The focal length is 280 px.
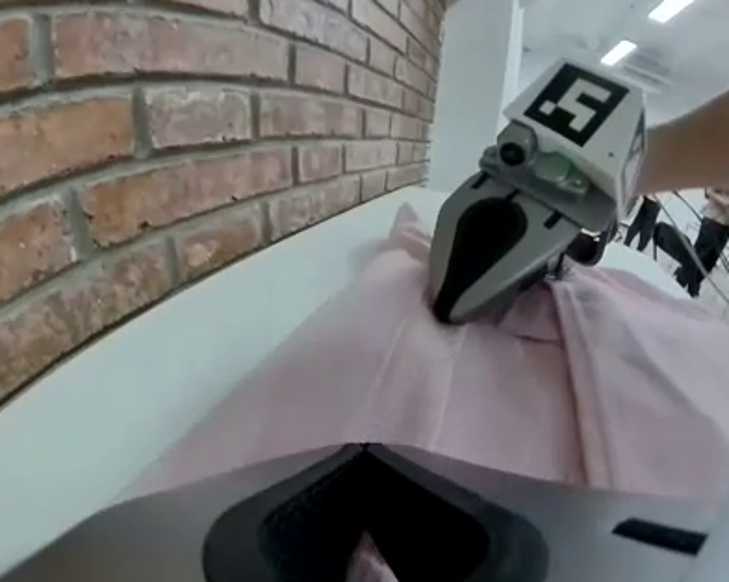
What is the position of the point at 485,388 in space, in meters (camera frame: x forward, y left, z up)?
(0.140, -0.066, -0.053)

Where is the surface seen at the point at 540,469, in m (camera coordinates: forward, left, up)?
(0.107, -0.087, -0.086)

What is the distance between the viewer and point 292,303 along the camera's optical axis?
0.198 m

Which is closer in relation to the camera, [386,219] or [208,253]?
[208,253]

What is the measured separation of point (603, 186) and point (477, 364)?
0.426ft

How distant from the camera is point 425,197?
57.4 centimetres

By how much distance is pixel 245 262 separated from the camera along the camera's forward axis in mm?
259

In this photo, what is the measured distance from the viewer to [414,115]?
631 mm

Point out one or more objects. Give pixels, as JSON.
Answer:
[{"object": "red brick wall", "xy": [47, 125]}]

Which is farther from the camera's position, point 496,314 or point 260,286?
point 260,286

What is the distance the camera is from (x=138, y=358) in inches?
5.38

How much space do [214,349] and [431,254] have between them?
0.520 ft

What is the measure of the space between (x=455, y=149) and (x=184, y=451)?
3.076 feet

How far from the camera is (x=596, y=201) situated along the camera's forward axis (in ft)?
0.446

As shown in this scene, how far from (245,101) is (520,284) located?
0.287 meters

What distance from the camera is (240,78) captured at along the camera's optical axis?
0.708 feet

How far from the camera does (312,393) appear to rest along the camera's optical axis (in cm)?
13.0

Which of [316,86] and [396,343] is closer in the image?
[396,343]
